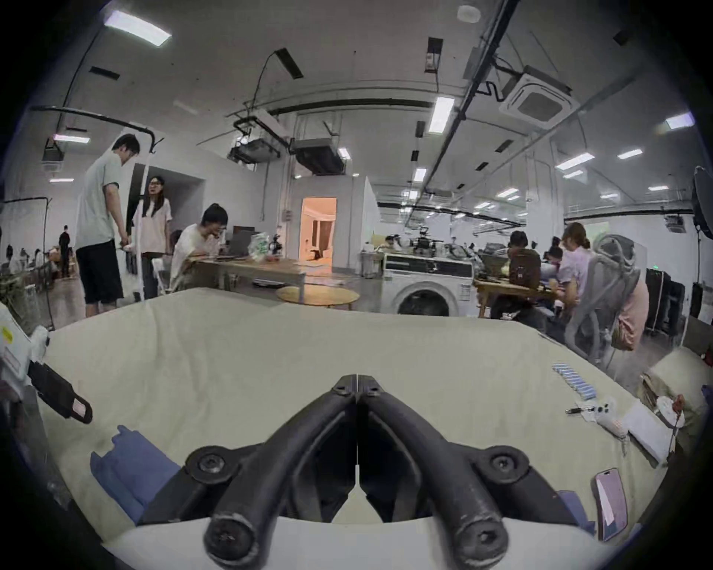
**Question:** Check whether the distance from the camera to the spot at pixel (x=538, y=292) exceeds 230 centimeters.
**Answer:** no

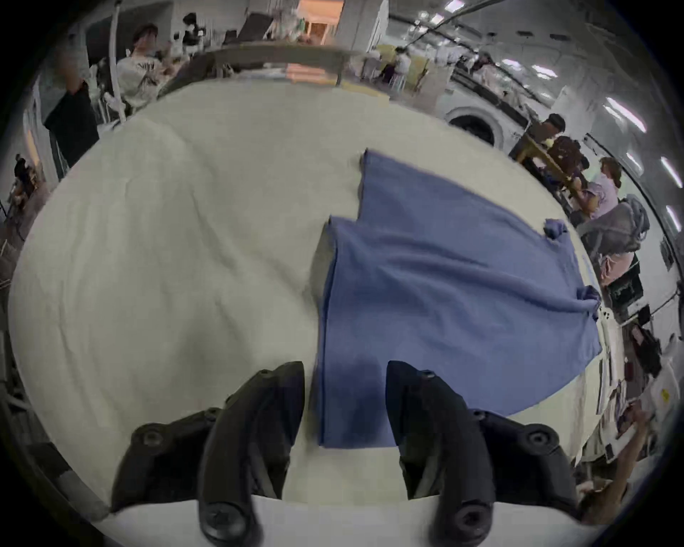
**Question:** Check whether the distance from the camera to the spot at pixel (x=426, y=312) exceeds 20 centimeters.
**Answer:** no

